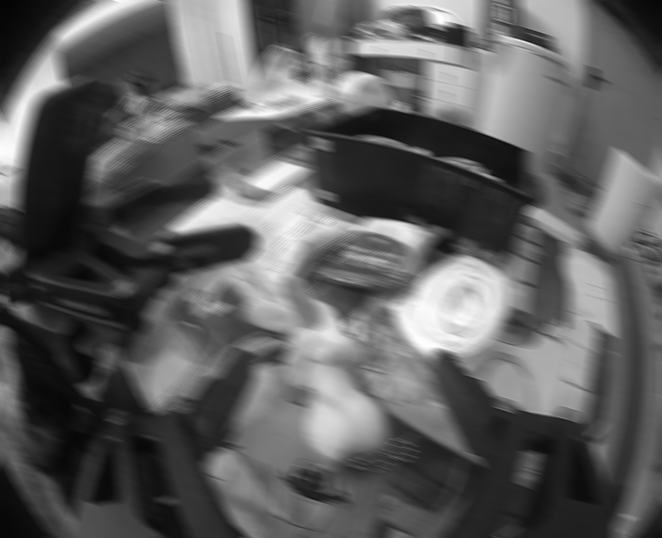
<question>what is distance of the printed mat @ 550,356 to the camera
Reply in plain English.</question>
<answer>Approximately 128 millimetres.</answer>
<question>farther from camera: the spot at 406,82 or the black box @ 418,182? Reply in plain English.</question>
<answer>I'd go with the spot at 406,82.</answer>
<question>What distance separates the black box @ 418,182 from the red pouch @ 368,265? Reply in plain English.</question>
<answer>Estimated: 70 millimetres.</answer>
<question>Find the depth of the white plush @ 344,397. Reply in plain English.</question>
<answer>The camera is 107 millimetres from the white plush @ 344,397.</answer>
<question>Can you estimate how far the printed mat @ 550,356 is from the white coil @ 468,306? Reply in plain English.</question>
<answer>Roughly 79 millimetres.</answer>
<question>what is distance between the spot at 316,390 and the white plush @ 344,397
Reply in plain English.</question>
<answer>Around 14 millimetres.</answer>
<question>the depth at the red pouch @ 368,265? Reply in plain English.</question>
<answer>It's about 148 millimetres away.</answer>
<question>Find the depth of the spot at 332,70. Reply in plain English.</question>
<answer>I'd estimate 884 millimetres.</answer>
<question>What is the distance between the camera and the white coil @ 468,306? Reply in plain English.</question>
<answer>140 millimetres, roughly.</answer>
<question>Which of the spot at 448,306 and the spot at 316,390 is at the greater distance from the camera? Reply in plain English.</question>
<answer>The spot at 448,306 is the more distant one.</answer>
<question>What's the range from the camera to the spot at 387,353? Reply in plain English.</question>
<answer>Roughly 142 millimetres.</answer>
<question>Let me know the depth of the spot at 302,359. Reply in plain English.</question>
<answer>119 millimetres or so.</answer>
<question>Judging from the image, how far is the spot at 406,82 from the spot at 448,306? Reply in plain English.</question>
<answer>My estimate is 2139 millimetres.</answer>
